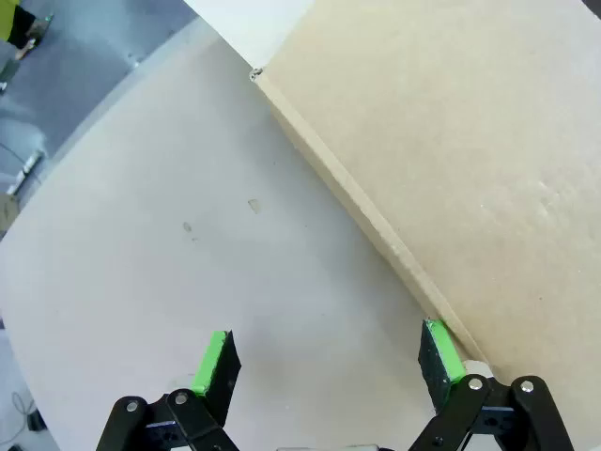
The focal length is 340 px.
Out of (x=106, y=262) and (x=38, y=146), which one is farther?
(x=38, y=146)

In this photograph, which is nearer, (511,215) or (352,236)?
(511,215)

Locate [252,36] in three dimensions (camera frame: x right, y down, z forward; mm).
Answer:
(-28, -111, 172)

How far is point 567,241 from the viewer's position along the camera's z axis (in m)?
0.096

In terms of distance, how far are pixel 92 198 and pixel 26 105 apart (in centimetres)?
183.8

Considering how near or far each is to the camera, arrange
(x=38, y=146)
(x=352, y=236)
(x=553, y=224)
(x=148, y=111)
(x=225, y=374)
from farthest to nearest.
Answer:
(x=38, y=146), (x=148, y=111), (x=352, y=236), (x=225, y=374), (x=553, y=224)

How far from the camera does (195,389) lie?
3.91 inches

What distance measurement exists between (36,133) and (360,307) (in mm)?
1969

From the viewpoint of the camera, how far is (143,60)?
149.2 cm

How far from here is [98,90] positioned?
1.451 meters

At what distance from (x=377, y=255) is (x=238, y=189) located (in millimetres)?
117

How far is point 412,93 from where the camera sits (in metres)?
0.118

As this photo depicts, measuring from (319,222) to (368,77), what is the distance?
0.134 metres

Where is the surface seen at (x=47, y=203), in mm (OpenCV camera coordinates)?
(-285, -31, 308)

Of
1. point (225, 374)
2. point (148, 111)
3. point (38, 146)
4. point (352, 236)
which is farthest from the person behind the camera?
point (38, 146)

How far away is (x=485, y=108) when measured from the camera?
0.344 ft

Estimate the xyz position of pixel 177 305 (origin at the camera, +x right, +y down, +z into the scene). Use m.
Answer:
(-0.101, 0.061, 0.261)

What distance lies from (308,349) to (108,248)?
201mm

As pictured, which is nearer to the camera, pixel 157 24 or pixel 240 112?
pixel 240 112

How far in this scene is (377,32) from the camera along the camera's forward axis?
0.120 meters

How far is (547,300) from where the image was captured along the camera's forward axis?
103 mm

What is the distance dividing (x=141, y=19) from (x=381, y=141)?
6.135 ft

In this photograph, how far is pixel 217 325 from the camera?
25.3cm
